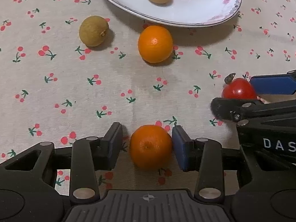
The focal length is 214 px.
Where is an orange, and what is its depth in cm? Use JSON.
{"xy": [150, 147], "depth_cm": 14.0}
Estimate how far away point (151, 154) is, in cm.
13.9
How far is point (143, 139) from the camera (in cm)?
14.2
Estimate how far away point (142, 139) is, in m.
0.143
